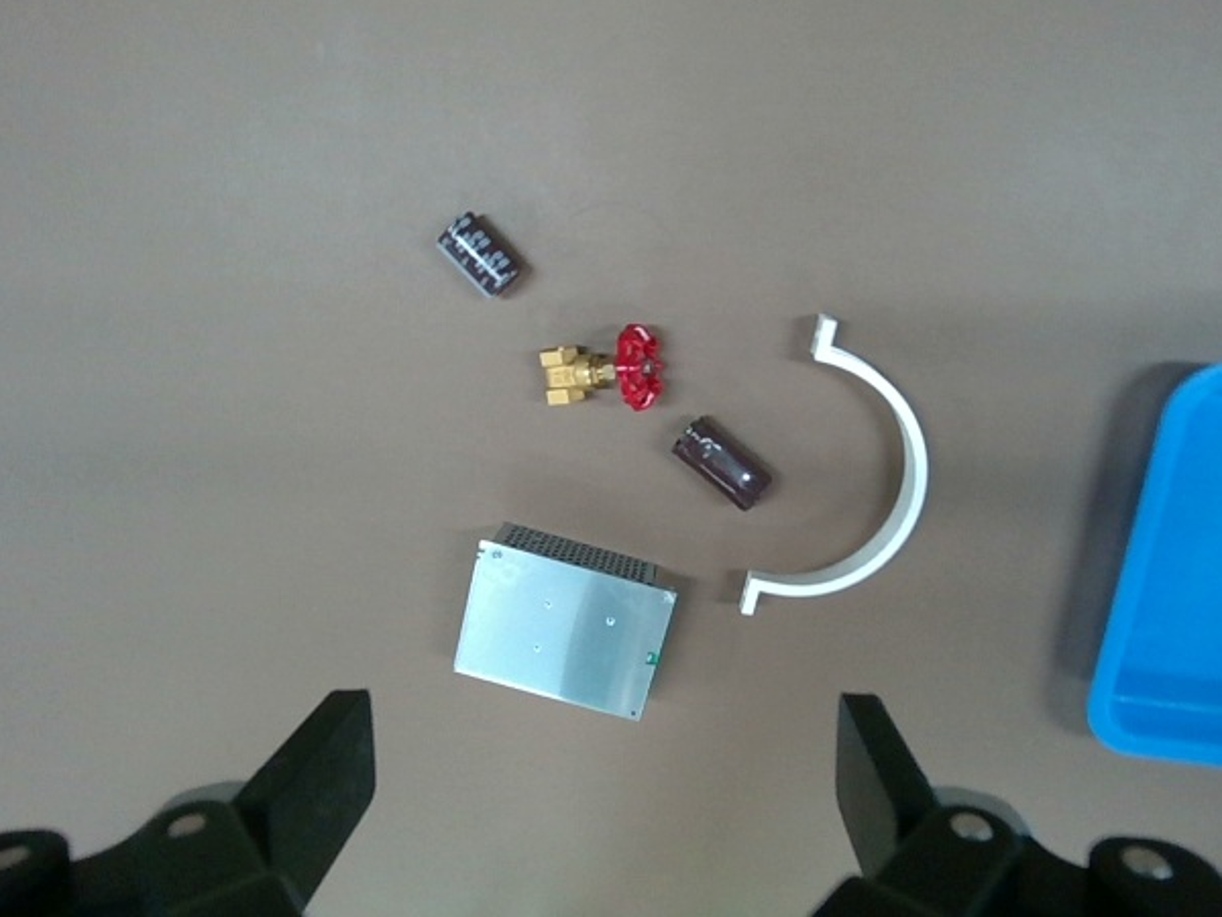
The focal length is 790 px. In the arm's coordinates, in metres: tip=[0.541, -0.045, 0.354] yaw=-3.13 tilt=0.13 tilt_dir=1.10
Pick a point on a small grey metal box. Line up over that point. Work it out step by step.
Small grey metal box: at (563, 622)
Where the gripper would land: (671, 420)
Gap right in the picture ≈ -0.070 m
Gap up in the picture ≈ -0.126 m
Picture right, in the arm's axes = (cos(yaw), sin(yaw)) = (cos(-3.13), sin(-3.13)) = (-1.000, -0.012)
Picture up, in the arm's axes = (-sin(yaw), cos(yaw)) = (0.012, -1.000)
Move = gap right × picture right + gap up × picture up = -0.070 × (-1.000, -0.012) + (-0.126) × (0.012, -1.000) = (0.068, 0.127) m
Goal = tip + move = (0.541, -0.045) + (0.068, 0.127) = (0.609, 0.082) m
Distance to move = √(0.068² + 0.127²) = 0.144 m
Lined up before moving (within 0.02 m)? 0.144 ≥ 0.02, so no
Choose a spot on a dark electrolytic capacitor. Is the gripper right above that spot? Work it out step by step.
Dark electrolytic capacitor: at (703, 447)
Where the gripper would land: (671, 420)
Gap right in the picture ≈ 0.021 m
Gap up in the picture ≈ -0.012 m
Picture right, in the arm's axes = (cos(yaw), sin(yaw)) = (cos(-3.13), sin(-3.13)) = (-1.000, -0.012)
Picture up, in the arm's axes = (-sin(yaw), cos(yaw)) = (0.012, -1.000)
Move = gap right × picture right + gap up × picture up = 0.021 × (-1.000, -0.012) + (-0.012) × (0.012, -1.000) = (-0.021, 0.012) m
Goal = tip + move = (0.541, -0.045) + (-0.021, 0.012) = (0.520, -0.033) m
Distance to move = √((-0.021)² + 0.012²) = 0.024 m
Lined up (within 0.02 m)? 0.024 ≥ 0.02, so no
